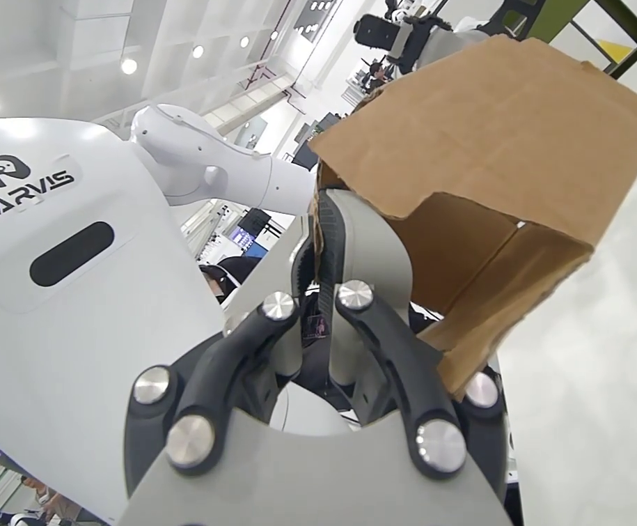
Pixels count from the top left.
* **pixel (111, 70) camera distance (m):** 3.99
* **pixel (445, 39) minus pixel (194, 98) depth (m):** -5.48
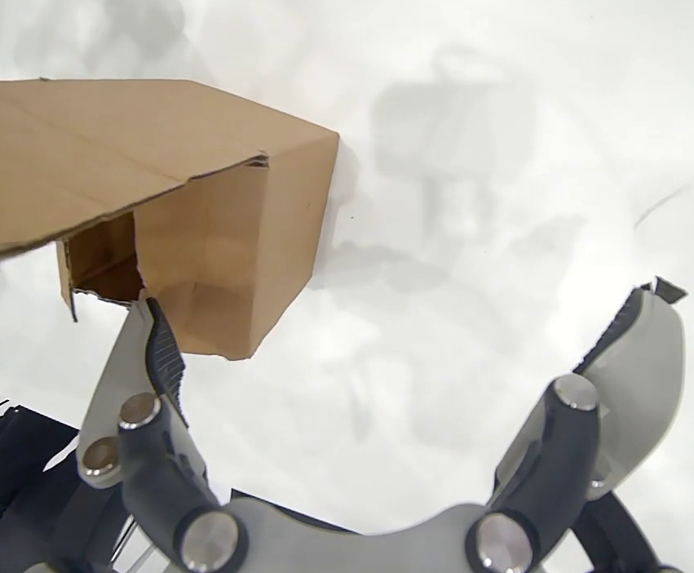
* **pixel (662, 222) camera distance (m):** 0.16
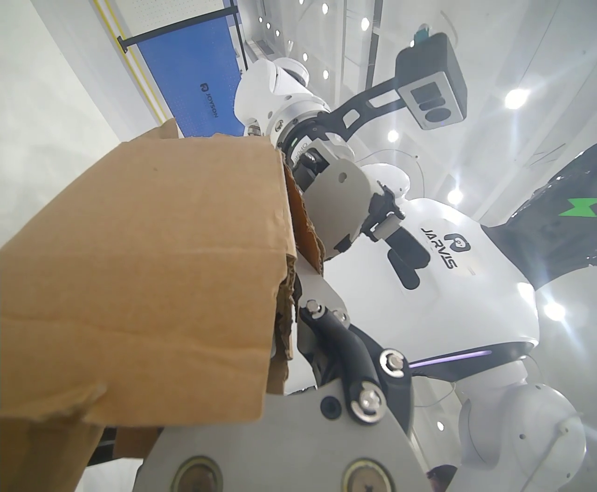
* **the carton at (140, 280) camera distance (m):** 0.06
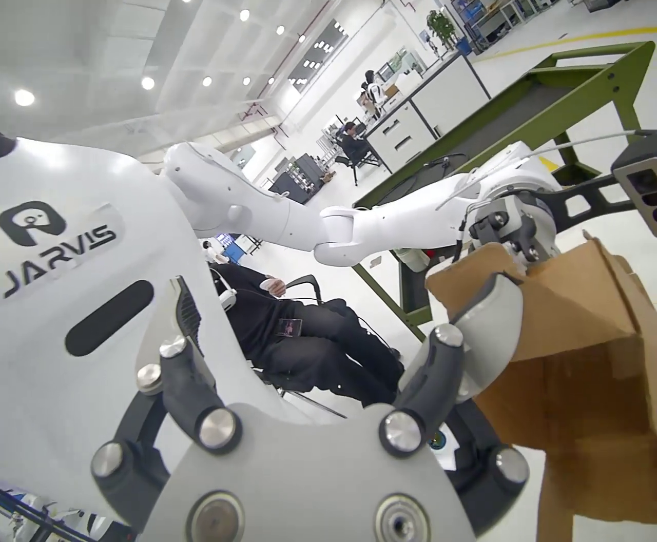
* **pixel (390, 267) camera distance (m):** 2.01
